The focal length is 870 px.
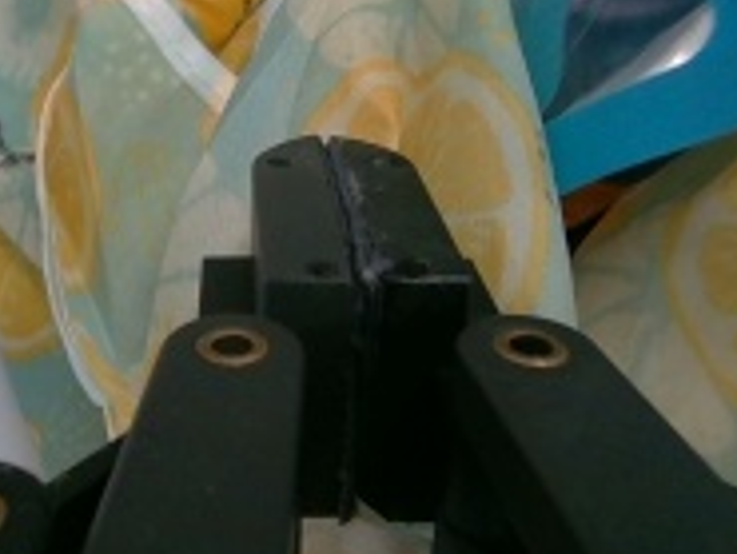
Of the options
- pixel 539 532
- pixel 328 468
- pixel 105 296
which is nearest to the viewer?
pixel 539 532

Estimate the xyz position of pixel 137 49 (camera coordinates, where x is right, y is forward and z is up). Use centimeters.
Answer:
(-4.1, 14.8, 4.1)

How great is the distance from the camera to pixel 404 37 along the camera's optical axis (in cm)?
12.4

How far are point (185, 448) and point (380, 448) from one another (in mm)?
30

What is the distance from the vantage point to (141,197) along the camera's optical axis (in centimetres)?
14.3

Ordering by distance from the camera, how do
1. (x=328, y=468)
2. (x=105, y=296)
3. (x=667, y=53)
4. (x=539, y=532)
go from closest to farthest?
(x=539, y=532) → (x=328, y=468) → (x=667, y=53) → (x=105, y=296)

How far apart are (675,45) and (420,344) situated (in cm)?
5.1

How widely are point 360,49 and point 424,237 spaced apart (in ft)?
0.145

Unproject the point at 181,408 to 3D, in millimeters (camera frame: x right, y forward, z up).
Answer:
(-15, 67, -10)

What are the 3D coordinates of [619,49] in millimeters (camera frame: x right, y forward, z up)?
(32, 114, 29)

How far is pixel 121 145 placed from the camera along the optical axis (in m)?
0.148

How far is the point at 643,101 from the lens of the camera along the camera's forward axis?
0.361ft

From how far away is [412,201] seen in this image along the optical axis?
0.098 m

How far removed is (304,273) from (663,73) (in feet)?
0.175

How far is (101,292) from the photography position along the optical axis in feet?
0.493

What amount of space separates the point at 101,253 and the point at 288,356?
85 mm

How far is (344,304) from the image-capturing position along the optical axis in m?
0.084

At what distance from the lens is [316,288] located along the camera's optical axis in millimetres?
84

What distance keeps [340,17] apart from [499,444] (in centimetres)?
7.7

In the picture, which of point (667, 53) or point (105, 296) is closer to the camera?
point (667, 53)

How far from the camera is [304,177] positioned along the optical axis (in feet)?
0.340

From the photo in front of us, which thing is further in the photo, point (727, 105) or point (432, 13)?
point (432, 13)
